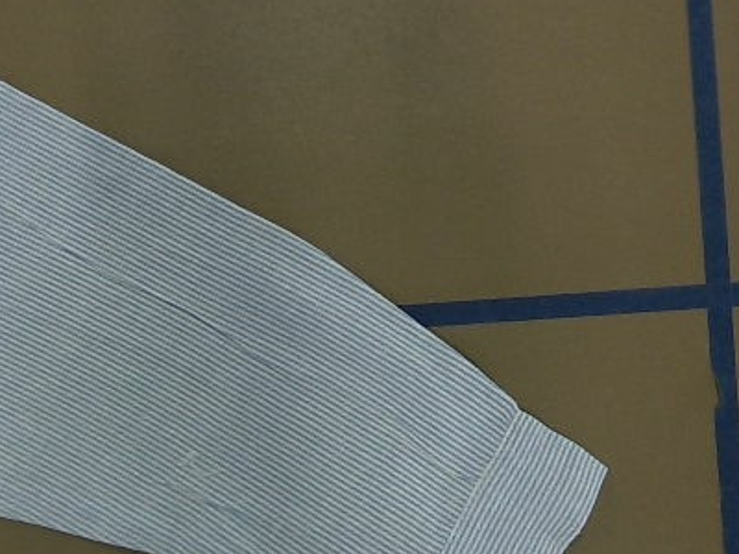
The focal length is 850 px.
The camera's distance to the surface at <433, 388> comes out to 0.356 metres.
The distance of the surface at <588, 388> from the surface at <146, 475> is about 0.189 metres.
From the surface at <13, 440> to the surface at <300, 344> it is 0.131 metres.
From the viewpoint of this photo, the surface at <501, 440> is 0.357 metres away.
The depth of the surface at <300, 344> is 0.359 metres.
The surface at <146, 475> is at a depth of 0.354 metres.
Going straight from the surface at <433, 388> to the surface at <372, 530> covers 0.064 metres.
